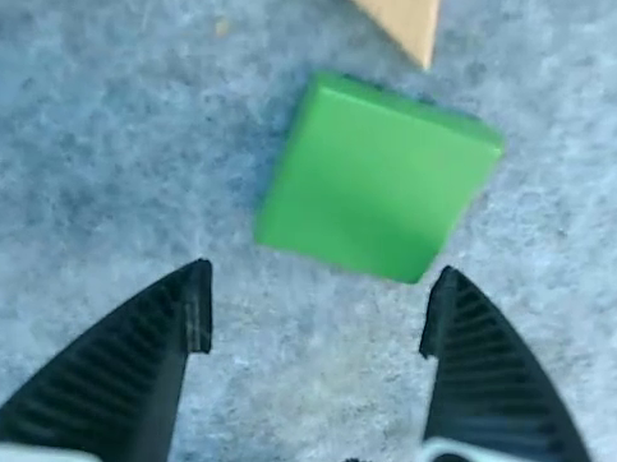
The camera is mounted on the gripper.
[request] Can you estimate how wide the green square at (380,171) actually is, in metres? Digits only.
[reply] 0.034
